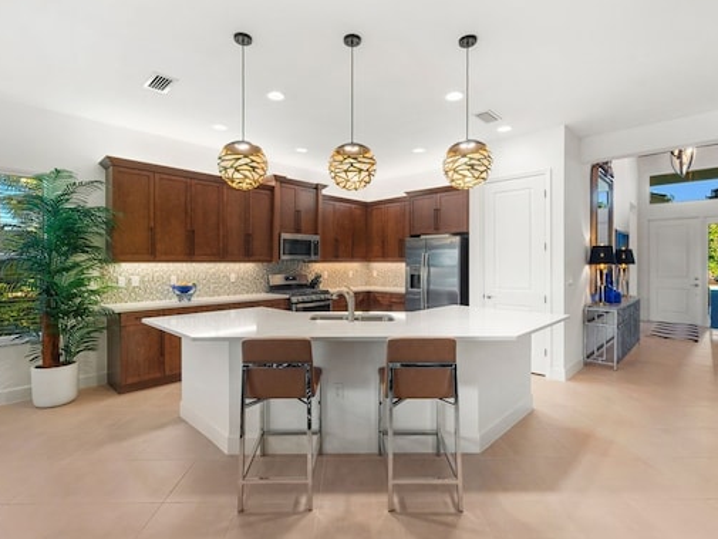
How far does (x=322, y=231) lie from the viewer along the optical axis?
6.21 m

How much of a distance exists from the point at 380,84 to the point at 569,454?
3238mm

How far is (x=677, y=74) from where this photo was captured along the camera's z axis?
3.22 metres

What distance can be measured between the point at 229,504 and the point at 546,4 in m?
3.44

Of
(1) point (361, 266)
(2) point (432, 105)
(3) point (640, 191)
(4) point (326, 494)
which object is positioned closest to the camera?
(4) point (326, 494)

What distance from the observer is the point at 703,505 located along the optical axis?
220 centimetres

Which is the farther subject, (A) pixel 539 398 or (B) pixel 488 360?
(A) pixel 539 398

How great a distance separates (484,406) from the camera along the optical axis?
2.88 meters

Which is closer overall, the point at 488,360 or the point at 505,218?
the point at 488,360

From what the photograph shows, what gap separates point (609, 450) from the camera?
2853mm

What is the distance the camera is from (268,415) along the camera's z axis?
9.14ft

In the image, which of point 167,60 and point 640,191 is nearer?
point 167,60

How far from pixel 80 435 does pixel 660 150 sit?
623 centimetres

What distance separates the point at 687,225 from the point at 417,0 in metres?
8.92

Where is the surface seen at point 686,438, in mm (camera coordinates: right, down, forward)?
(2485, 1284, 3026)

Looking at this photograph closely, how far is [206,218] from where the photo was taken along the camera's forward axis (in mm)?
4826

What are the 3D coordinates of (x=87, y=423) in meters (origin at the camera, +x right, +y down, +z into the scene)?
(-2.29, 1.29, 3.28)

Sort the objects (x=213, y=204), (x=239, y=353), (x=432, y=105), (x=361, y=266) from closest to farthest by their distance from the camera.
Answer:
1. (x=239, y=353)
2. (x=432, y=105)
3. (x=213, y=204)
4. (x=361, y=266)

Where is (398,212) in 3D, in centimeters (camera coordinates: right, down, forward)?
(66, -95, 652)

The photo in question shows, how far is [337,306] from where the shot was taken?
20.2 ft

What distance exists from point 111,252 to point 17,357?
131cm

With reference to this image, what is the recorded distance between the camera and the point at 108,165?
4.15 meters

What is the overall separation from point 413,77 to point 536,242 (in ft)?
8.37
